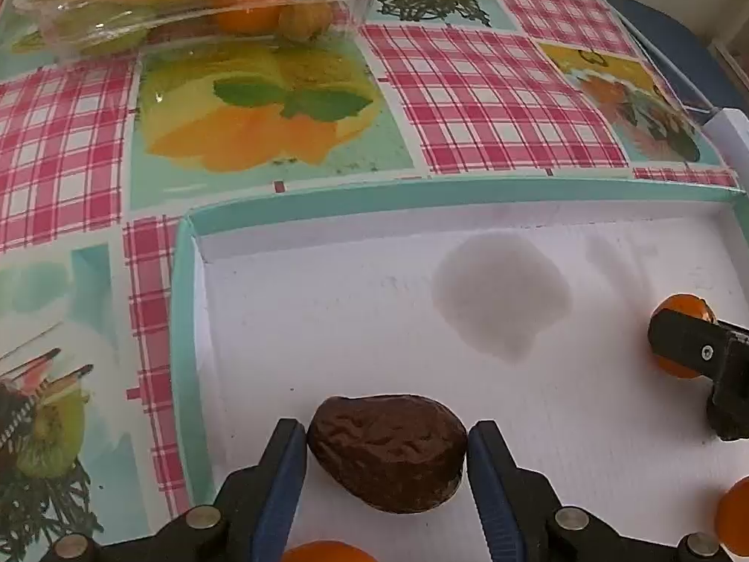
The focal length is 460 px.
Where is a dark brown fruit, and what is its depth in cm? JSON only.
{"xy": [396, 449], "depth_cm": 11.4}
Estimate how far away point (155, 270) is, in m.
0.15
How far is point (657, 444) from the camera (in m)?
0.16
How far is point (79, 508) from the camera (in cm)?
11.6
